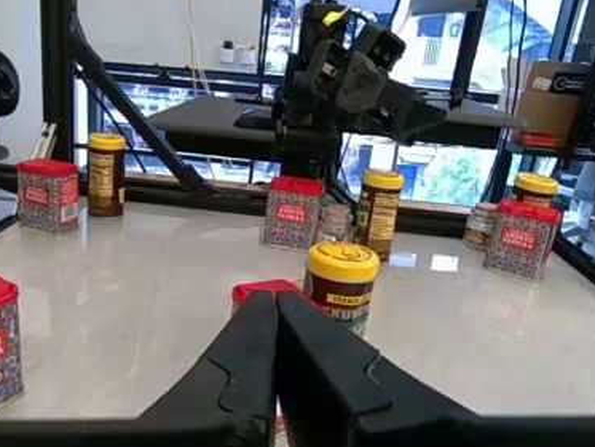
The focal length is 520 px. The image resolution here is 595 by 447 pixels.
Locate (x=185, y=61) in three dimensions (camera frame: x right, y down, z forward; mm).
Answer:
(-736, -1061, 3333)

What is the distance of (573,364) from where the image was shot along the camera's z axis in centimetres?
48.2

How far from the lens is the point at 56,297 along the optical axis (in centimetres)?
46.0

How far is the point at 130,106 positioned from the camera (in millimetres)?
725

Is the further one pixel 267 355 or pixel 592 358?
pixel 592 358

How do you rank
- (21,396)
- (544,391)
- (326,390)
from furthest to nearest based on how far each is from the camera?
(544,391) > (21,396) > (326,390)

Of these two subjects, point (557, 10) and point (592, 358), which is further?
point (557, 10)

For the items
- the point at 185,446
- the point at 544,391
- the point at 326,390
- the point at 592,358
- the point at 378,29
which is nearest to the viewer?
the point at 185,446

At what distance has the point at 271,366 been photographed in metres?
0.074

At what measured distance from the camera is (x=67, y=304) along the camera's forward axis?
0.451 metres

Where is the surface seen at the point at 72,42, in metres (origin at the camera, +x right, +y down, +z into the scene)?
(-0.309, -0.249, 0.676)

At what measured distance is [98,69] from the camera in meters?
0.701

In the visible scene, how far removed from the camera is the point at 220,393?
63 mm

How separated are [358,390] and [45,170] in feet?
1.971

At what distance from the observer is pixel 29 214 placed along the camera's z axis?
1.969 feet

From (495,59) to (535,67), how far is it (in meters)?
0.645

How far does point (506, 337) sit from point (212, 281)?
0.940 ft

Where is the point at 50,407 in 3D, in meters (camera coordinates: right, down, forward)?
(-0.164, 0.123, 0.325)

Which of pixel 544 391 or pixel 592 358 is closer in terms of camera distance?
pixel 544 391

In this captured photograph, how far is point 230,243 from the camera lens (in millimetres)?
646

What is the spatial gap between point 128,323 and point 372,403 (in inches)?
16.19

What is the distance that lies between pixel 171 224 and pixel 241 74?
2.836 metres

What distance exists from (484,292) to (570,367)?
0.457 feet
